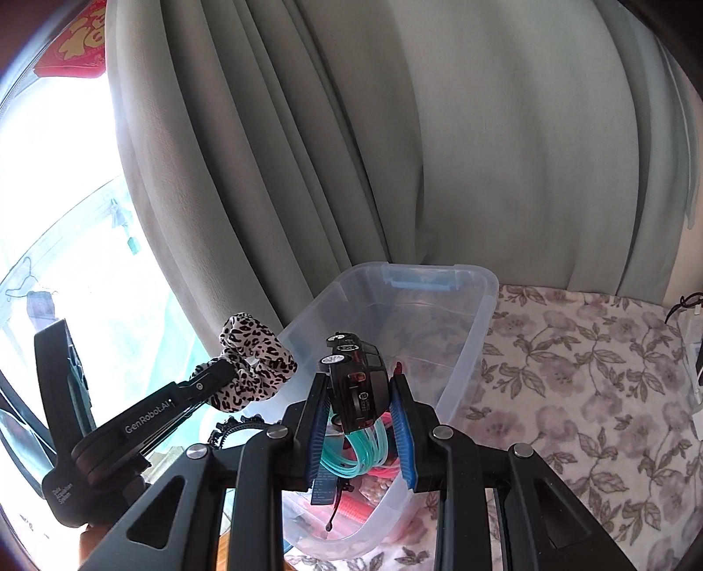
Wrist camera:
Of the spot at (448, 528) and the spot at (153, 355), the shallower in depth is the spot at (448, 528).
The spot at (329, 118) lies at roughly 366 mm from the camera.
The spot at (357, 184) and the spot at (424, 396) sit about 370 mm from each other.
